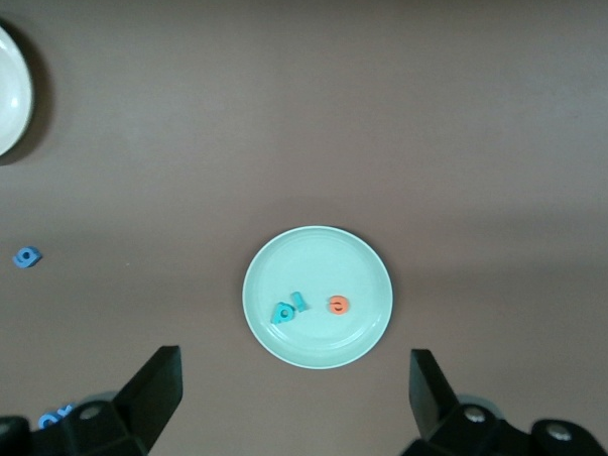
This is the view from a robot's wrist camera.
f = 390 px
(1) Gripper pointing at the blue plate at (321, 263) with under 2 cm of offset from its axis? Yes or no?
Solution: no
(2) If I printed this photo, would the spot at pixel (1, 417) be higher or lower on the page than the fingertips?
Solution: lower
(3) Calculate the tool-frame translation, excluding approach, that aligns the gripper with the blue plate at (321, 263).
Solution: 0.9 cm to the right / 4.8 cm down
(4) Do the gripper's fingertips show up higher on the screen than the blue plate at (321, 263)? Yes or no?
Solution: no
